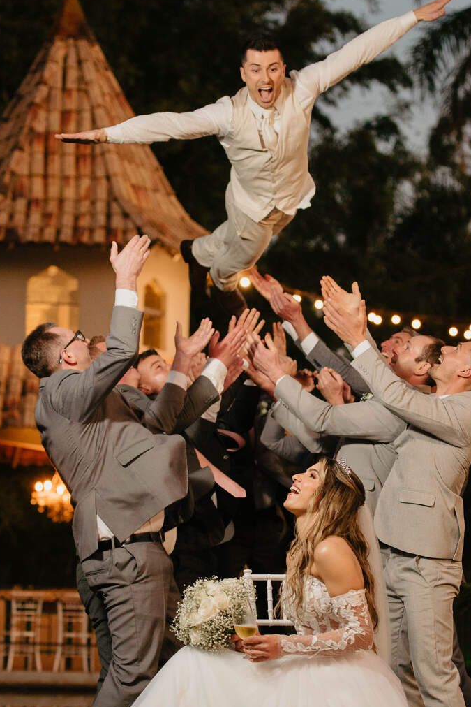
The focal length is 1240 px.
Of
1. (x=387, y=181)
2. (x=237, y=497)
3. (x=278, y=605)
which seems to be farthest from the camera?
(x=387, y=181)

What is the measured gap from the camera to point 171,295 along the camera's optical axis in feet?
58.6

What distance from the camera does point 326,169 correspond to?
989 inches

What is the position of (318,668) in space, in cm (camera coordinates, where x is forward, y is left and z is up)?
(457, -31, -117)

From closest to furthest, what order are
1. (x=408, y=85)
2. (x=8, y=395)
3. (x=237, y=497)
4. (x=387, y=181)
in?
(x=237, y=497), (x=8, y=395), (x=408, y=85), (x=387, y=181)

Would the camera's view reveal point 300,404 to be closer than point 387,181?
Yes

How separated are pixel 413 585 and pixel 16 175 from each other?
478 inches

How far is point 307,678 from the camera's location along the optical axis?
4533mm

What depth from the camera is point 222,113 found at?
590 centimetres

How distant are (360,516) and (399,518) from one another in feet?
3.00

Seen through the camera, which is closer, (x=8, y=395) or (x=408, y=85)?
(x=8, y=395)

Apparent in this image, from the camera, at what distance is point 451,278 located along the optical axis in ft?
85.6

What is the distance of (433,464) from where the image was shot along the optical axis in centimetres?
585

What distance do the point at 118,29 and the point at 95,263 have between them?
8.46m

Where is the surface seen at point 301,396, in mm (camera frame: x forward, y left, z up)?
(5999, -321, -208)

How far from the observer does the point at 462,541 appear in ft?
19.5

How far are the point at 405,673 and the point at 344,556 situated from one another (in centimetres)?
146

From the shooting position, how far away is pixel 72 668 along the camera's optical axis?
59.1ft

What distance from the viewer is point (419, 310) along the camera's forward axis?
2453cm

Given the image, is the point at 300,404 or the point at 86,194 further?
the point at 86,194

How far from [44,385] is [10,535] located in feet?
57.7

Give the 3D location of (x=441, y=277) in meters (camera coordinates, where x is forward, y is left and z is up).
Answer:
(26.05, -4.33, 1.61)

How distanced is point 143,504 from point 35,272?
12231 mm
